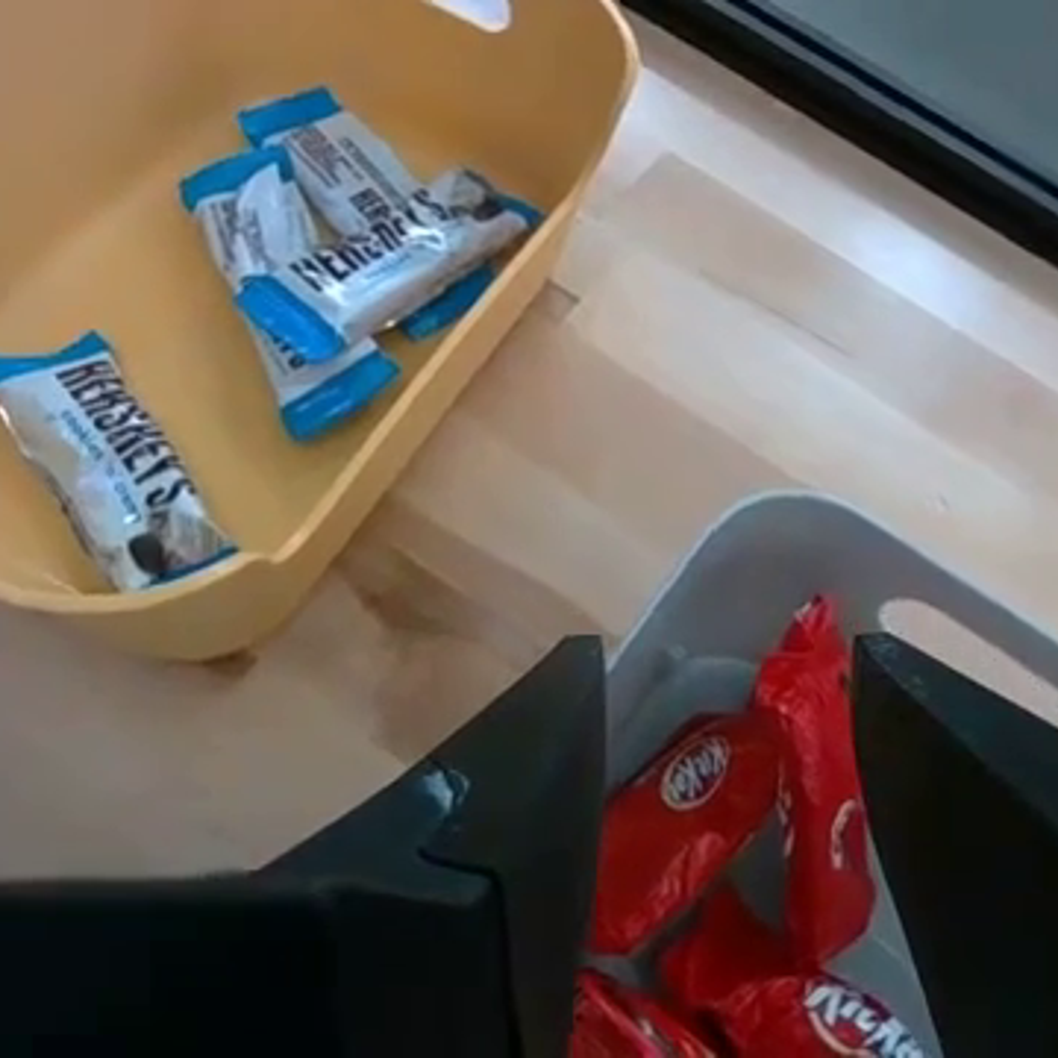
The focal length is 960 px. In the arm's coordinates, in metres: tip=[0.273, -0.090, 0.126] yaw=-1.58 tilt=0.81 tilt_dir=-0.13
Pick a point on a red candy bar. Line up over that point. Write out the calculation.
Red candy bar: pixel (683, 818)
Going straight down, the gripper lands at: (643, 827)
Gap right in the image ≈ 0.009 m
Gap up in the image ≈ 0.002 m
Image right, in the arm's axes = (cos(yaw), sin(yaw)) = (cos(-1.58), sin(-1.58)) = (-0.009, -1.000)
Image up, in the arm's axes = (-sin(yaw), cos(yaw)) = (1.000, -0.009)
Move = gap right × image right + gap up × image up = 0.009 × (-0.009, -1.000) + 0.002 × (1.000, -0.009) = (0.002, -0.009) m
New position = tip + move = (0.273, -0.090) + (0.002, -0.009) = (0.275, -0.099) m
Distance to move = √(0.002² + (-0.009)²) = 0.009 m
Lined up to begin with (within 0.02 m)? 0.009 < 0.02, so yes
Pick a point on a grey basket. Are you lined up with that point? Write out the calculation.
Grey basket: pixel (794, 548)
Going straight down, the gripper lands at: (643, 827)
Gap right in the image ≈ 0.028 m
Gap up in the image ≈ 0.052 m
Image right, in the arm's axes = (cos(yaw), sin(yaw)) = (cos(-1.58), sin(-1.58)) = (-0.009, -1.000)
Image up, in the arm's axes = (-sin(yaw), cos(yaw)) = (1.000, -0.009)
Move = gap right × image right + gap up × image up = 0.028 × (-0.009, -1.000) + 0.052 × (1.000, -0.009) = (0.052, -0.028) m
New position = tip + move = (0.273, -0.090) + (0.052, -0.028) = (0.325, -0.118) m
Distance to move = √(0.052² + (-0.028)²) = 0.059 m
Lined up (within 0.02 m)? 0.059 ≥ 0.02, so no
